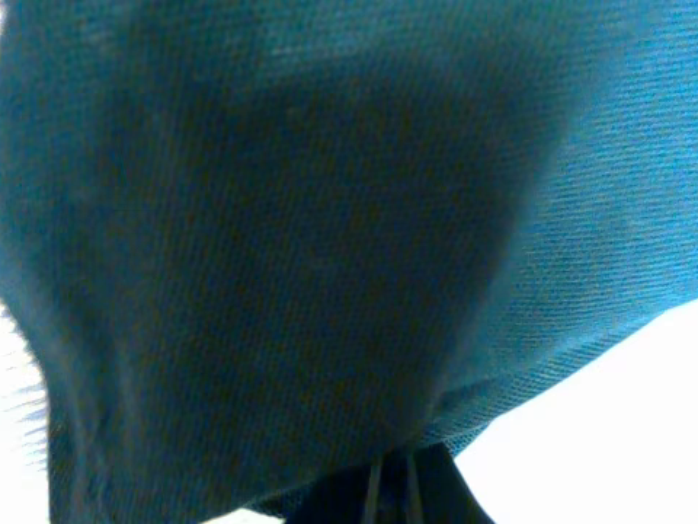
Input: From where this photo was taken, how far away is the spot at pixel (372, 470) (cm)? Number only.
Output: 6.8
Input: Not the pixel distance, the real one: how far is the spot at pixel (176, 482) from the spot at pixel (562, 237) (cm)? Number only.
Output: 8.3
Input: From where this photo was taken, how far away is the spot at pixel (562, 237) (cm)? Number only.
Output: 8.5
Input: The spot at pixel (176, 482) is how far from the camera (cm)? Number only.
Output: 8.6
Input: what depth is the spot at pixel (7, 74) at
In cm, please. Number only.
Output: 7.6
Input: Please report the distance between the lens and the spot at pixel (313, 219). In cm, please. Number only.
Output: 7.8
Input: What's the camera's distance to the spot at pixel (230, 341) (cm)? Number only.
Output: 8.2
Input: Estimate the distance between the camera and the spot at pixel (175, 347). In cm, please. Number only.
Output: 8.2
